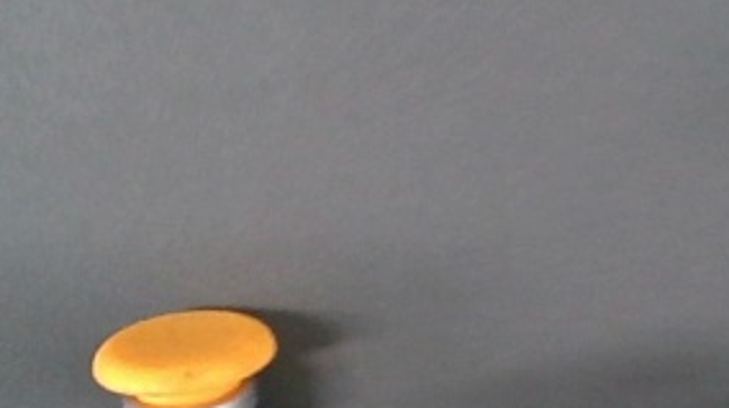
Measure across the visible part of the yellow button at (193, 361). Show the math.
Real size ≈ 3.7 cm
Opposite edges: (93, 361), (268, 361)
Apparent size = 268 - 93 = 175 px
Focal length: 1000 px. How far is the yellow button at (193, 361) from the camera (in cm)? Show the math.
Depth = focal length * real size / apparent size = 1000 * 3.7 / 175 = 21.1 cm
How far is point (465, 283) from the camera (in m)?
0.23
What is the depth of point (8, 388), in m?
0.24
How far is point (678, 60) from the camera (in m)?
0.22
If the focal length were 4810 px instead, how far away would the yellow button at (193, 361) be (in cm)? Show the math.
Depth = focal length * real size / apparent size = 4810 * 3.7 / 175 = 101.7 cm
